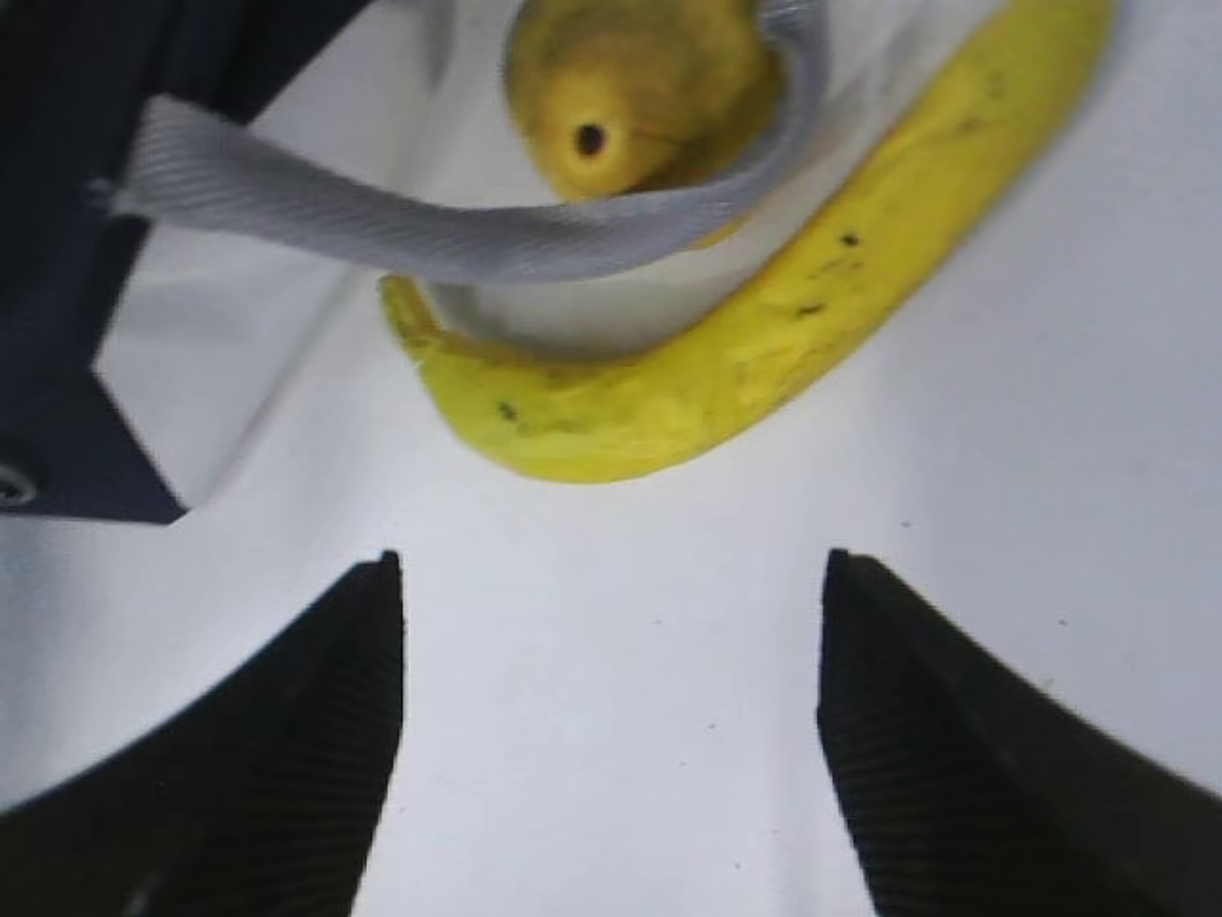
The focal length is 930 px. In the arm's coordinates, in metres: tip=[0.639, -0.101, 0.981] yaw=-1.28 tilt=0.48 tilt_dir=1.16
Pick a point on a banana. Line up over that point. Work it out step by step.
Banana: at (638, 415)
Where the gripper would land: (805, 440)
Error right in the picture ≈ -0.042 m
Error up in the picture ≈ 0.009 m
Picture right, in the arm's axes = (cos(yaw), sin(yaw)) = (cos(-1.28), sin(-1.28)) = (0.287, -0.958)
Picture up, in the arm's axes = (-sin(yaw), cos(yaw)) = (0.958, 0.287)
Move = error right × picture right + error up × picture up = -0.042 × (0.287, -0.958) + 0.009 × (0.958, 0.287) = (-0.003, 0.043) m
Goal = tip + move = (0.639, -0.101) + (-0.003, 0.043) = (0.636, -0.058) m
Distance to move = √((-0.003)² + 0.043²) = 0.043 m
Lined up to begin with (within 0.02 m)? 0.043 ≥ 0.02, so no
